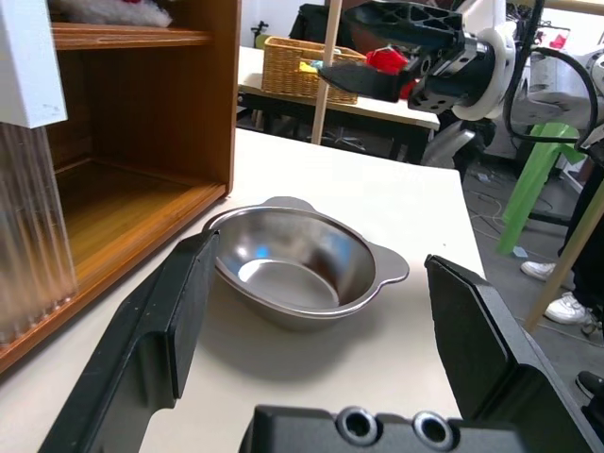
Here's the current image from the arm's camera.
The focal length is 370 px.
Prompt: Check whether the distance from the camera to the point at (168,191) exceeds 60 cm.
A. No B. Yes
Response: A

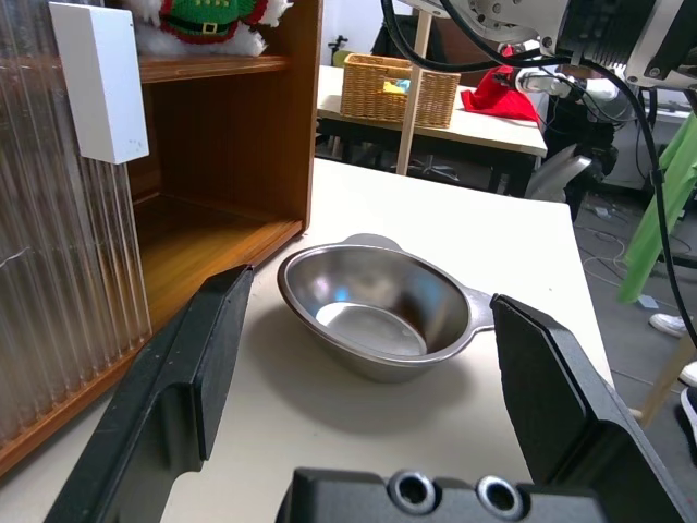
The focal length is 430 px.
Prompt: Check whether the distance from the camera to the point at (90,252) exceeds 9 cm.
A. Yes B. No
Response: A

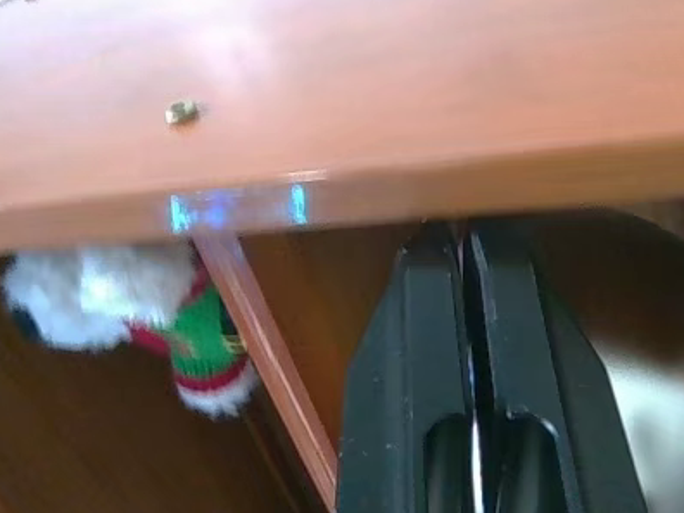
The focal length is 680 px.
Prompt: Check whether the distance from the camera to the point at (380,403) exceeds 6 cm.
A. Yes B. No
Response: A

